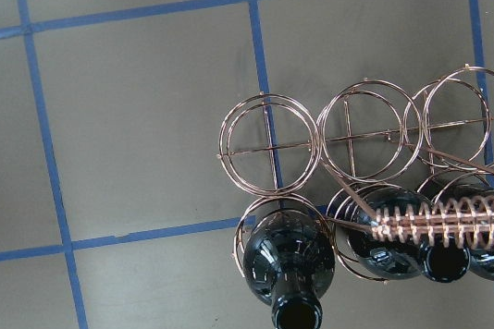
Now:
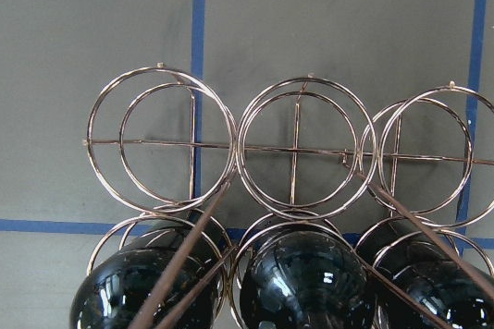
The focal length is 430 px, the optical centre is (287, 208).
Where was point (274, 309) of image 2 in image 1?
hidden
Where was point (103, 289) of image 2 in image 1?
[262, 250]
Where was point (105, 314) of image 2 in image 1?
[271, 262]
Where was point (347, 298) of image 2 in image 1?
hidden
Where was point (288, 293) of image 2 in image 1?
hidden
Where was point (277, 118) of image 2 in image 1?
[331, 116]
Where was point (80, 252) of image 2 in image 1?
[201, 246]
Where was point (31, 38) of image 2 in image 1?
[138, 91]
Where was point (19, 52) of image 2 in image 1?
[131, 103]
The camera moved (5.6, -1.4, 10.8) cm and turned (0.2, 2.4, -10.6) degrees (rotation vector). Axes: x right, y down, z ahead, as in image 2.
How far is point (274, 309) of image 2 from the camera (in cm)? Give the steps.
In image 1: hidden, so can't triangulate
Estimated depth ~ 21.0 cm
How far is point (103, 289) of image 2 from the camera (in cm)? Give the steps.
In image 1: (262, 250)
Lens distortion: small
With the camera's turn undone = (262, 250) rotated by (-0.2, -2.4, 10.6) degrees = (236, 245)
Shift in x = 236 - 103 = 133 px
Pixels from centre = 236 - 287 = -51 px
Depth = (focal length * move right - pixels from centre * move ahead) / shift = (430 * 5.6 - (-51) * 10.8) / 133 = (2408 - (-550.8)) / 133 = 2958.8 / 133 = 22.2 cm
